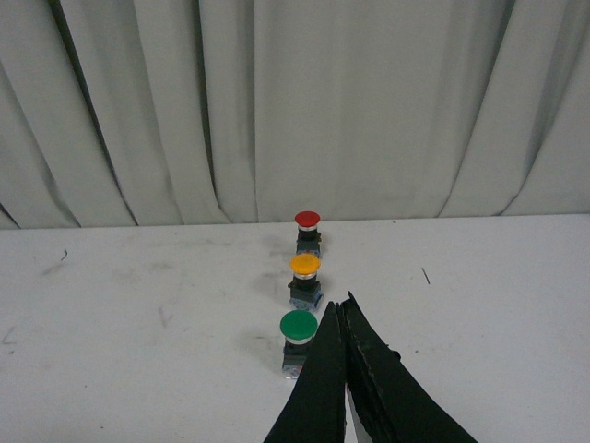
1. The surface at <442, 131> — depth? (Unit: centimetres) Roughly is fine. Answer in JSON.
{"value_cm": 57}
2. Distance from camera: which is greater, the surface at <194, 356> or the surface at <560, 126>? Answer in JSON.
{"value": "surface at <560, 126>"}
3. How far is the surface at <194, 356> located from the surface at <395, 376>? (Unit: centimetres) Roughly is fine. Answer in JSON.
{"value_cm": 41}
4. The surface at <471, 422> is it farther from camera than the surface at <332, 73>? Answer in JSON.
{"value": false}
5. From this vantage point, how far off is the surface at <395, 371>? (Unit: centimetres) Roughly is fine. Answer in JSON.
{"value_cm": 7}
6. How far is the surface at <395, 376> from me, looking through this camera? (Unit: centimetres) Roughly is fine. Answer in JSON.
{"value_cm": 7}
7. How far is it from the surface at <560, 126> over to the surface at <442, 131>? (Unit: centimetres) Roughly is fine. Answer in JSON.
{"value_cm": 17}
